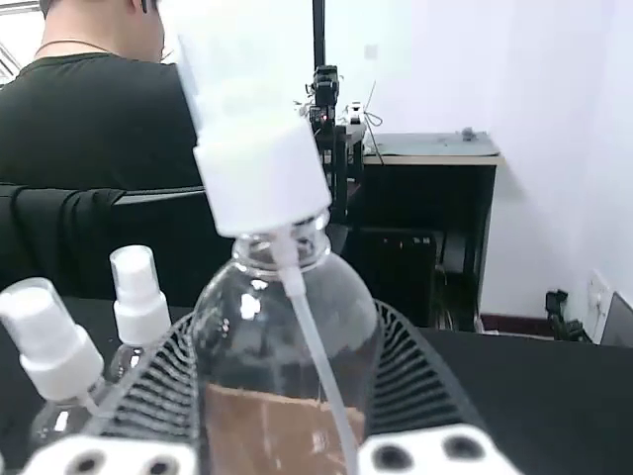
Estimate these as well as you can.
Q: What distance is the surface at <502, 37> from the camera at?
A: 1.52 meters
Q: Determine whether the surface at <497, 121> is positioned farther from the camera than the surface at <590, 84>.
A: yes
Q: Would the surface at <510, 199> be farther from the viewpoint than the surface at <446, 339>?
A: yes
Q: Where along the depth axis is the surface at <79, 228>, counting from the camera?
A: 0.52 meters
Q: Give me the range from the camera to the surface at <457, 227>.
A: 1.71 meters
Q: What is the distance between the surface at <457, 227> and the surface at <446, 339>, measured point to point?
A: 1.43 meters
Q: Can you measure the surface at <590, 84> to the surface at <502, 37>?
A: 0.33 meters
